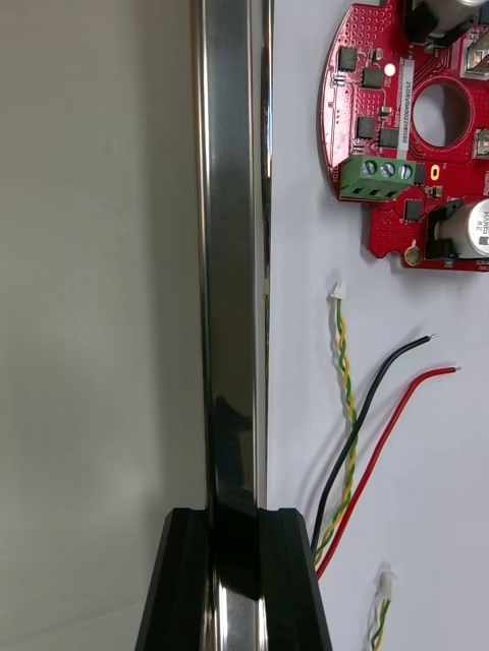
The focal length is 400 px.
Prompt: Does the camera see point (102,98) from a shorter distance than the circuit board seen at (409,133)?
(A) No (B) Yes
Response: B

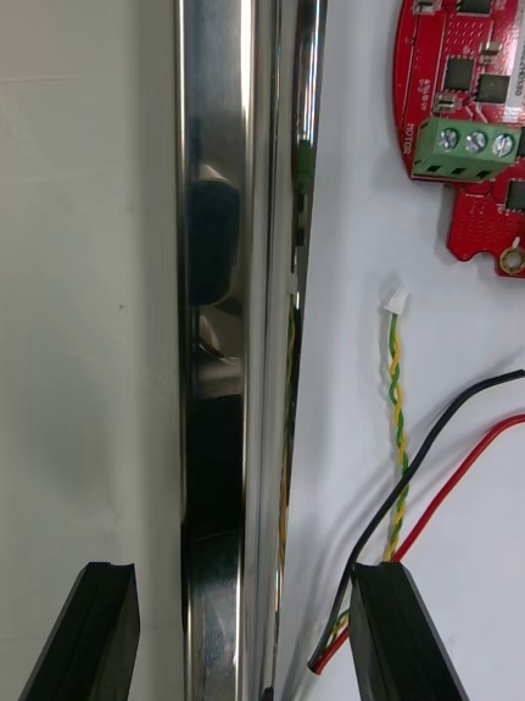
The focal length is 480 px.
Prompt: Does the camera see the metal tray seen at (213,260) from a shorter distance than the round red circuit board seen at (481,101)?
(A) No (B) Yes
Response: B

